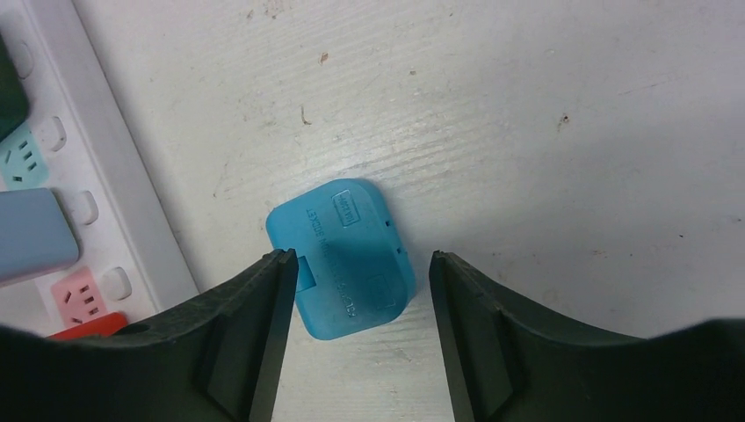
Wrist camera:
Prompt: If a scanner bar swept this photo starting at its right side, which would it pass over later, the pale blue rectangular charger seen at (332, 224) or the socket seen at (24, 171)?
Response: the socket

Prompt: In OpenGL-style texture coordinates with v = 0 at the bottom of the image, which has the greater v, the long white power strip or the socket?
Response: the socket

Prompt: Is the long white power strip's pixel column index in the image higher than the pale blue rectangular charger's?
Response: no

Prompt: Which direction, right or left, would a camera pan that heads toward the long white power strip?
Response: left

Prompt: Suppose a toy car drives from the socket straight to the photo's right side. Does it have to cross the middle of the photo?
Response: yes

